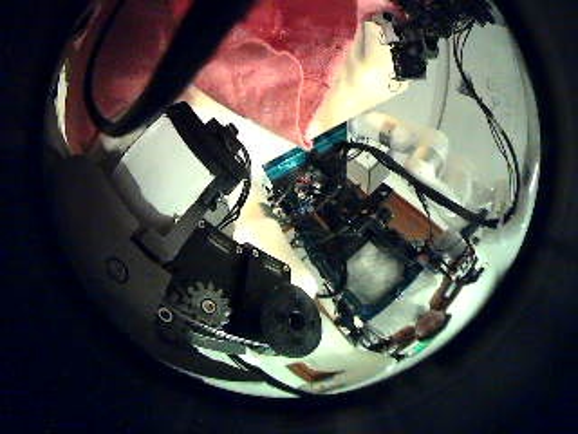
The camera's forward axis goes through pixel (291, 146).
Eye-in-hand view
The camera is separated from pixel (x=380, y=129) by 14.6 inches.
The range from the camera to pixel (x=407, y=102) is 34.1 inches.
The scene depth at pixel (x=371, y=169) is 42.8 inches.
